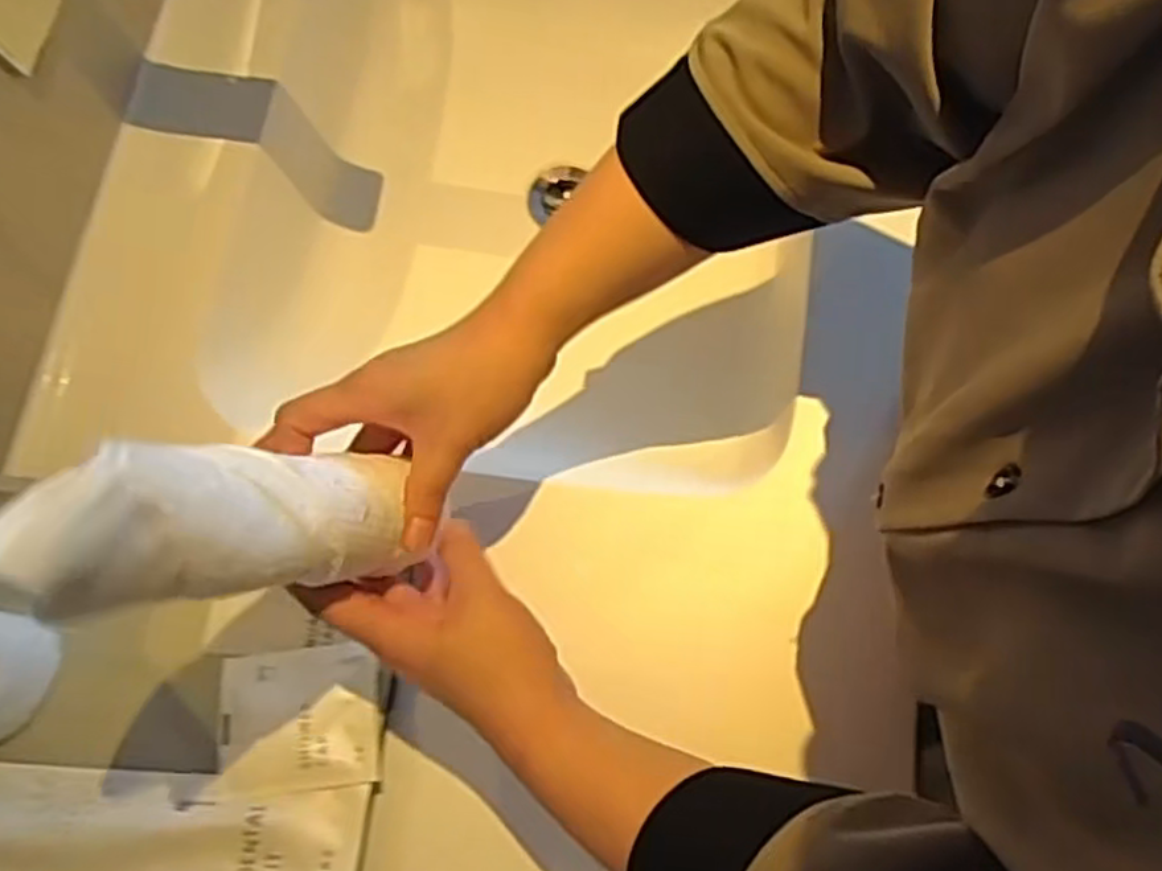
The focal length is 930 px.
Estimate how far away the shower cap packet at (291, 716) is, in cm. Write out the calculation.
Endpoints: (219, 716), (384, 716)
True span ~ 8.9 cm
Span in pixels = 384 - 219 = 165 px
Distance = focal length * true span / span in pixels = 930 * 8.9 / 165 = 50.2 cm
